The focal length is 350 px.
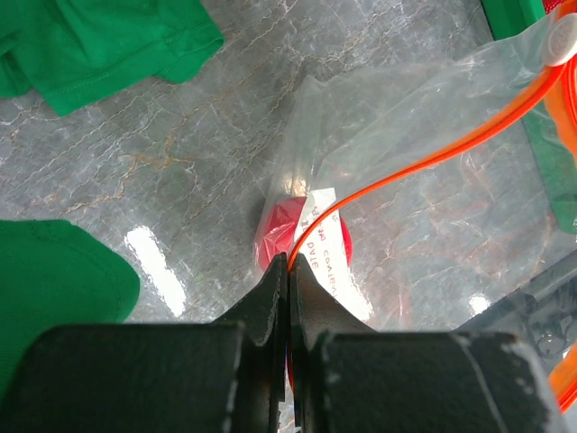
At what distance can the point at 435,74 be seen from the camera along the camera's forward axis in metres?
0.36

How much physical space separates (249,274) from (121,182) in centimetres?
13.8

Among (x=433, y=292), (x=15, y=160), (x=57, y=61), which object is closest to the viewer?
(x=57, y=61)

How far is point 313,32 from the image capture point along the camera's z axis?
1.065ft

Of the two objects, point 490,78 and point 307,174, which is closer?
point 307,174

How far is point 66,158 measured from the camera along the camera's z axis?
0.949ft

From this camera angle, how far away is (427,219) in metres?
0.37

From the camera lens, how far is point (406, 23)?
0.34 metres

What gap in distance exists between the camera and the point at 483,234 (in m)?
0.39

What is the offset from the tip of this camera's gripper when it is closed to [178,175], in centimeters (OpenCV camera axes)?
(-9.9, -5.6, 16.1)

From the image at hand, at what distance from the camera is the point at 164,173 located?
1.010 ft

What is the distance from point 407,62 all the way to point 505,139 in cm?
14.0

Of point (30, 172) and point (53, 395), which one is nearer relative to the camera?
point (53, 395)

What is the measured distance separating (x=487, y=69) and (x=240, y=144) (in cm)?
26.9

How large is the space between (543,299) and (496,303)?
63 millimetres

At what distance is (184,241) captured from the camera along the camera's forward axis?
0.32 meters

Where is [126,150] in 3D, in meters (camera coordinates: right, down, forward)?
(-0.142, -0.057, 0.299)

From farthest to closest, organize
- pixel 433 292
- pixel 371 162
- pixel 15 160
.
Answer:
pixel 433 292, pixel 371 162, pixel 15 160

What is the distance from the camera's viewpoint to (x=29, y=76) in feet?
0.84

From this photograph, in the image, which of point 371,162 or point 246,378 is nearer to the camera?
point 246,378

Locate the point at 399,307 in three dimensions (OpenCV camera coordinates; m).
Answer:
(0.112, 0.095, 0.373)

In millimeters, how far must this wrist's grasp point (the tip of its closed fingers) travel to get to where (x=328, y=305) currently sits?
57

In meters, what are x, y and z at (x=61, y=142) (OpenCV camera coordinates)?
(-0.190, -0.061, 0.287)

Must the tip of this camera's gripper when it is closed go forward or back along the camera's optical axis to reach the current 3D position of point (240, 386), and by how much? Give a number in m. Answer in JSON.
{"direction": "back", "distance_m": 0.111}

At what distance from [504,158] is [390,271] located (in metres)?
0.18

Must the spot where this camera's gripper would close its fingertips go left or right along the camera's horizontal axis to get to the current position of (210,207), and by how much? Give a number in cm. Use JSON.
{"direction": "left", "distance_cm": 7.3}

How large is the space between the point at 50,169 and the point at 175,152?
0.10m
